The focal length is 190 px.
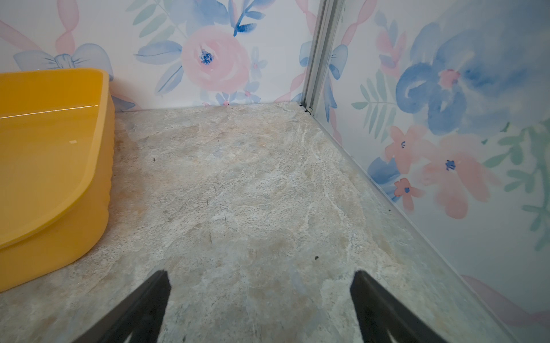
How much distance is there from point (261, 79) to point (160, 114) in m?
0.23

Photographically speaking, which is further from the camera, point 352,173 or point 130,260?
point 352,173

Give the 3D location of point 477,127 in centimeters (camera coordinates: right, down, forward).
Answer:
(23.9, -4.6, 21.4)

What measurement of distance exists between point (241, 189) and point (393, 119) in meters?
0.26

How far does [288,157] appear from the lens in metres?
0.34

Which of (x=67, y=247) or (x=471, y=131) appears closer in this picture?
(x=67, y=247)

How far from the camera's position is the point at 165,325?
81mm

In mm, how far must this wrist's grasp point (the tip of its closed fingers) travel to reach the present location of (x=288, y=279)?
114

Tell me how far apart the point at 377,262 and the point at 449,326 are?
0.07 metres

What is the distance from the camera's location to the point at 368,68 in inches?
13.38

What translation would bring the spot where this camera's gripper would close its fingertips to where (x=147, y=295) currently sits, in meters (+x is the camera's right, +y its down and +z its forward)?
(-0.043, -0.007, -0.023)

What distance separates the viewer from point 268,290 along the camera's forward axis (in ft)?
0.61

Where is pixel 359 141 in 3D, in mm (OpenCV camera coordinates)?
(188, -54, 375)

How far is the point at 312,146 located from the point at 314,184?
0.10 meters

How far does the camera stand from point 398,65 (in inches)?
11.41

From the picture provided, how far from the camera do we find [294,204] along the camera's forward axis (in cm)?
26.2

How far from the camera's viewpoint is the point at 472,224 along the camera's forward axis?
230 mm

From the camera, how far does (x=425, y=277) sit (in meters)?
0.21

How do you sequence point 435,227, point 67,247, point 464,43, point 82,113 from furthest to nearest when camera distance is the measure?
point 82,113 → point 435,227 → point 464,43 → point 67,247

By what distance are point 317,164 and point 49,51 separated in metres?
0.47

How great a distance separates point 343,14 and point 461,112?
0.28 metres

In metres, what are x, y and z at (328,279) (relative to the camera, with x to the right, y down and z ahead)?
(0.066, 0.103, 0.196)

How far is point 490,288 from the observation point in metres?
0.21

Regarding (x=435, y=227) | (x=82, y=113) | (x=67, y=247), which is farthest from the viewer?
(x=82, y=113)

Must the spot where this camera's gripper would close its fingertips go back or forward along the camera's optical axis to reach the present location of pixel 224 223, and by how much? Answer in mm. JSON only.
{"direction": "forward", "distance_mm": 137}

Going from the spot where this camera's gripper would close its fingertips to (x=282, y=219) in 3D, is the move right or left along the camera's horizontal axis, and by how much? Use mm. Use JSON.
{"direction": "right", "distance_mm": 23}
